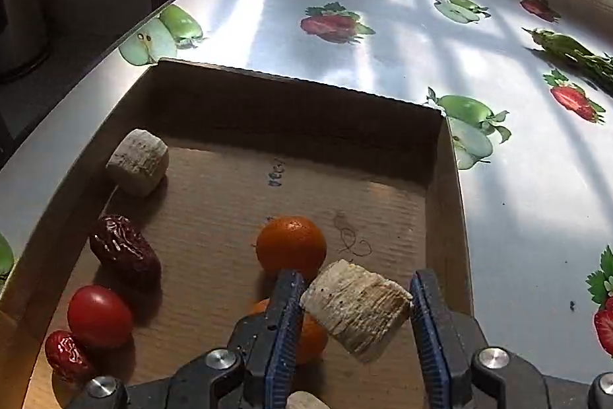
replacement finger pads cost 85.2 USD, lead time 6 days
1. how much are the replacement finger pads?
85.2 USD
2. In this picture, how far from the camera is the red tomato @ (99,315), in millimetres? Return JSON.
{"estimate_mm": 142}
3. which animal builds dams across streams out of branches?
the beaver
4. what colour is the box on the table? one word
Brown
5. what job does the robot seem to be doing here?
picking or placing food items in a box
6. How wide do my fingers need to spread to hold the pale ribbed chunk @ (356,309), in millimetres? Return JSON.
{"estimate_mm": 26}
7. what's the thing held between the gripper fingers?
It's a pale tan, rough-textured chunk with ridged sides.
